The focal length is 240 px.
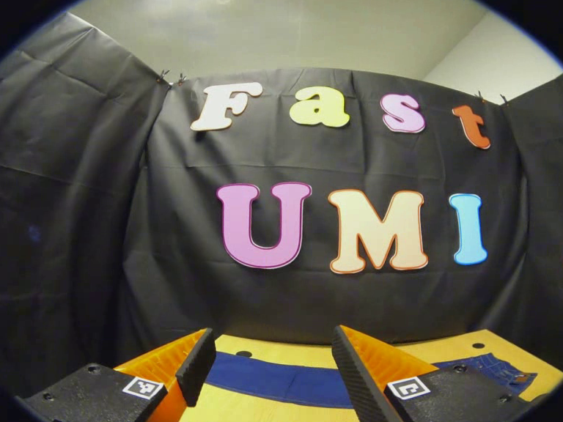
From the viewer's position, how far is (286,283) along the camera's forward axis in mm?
734

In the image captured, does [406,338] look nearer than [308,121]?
Yes

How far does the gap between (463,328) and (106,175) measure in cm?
157.9

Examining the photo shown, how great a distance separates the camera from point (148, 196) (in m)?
0.847

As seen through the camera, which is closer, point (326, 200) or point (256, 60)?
point (326, 200)

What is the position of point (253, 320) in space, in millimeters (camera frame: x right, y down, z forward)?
(-101, 444, 753)

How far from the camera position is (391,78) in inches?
36.74

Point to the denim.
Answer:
[493,370]

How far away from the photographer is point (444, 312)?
64.3 centimetres

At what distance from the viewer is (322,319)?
707 mm

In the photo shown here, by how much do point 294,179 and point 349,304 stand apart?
51.6 centimetres

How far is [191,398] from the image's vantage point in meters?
0.071

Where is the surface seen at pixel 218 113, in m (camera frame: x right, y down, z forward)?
(-0.274, -0.498, 0.943)

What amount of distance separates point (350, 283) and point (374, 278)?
0.081 metres

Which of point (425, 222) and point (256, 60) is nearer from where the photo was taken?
point (425, 222)

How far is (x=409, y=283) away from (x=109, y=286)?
1.079 metres

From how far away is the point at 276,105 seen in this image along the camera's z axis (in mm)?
931

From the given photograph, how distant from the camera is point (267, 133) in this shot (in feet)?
2.909
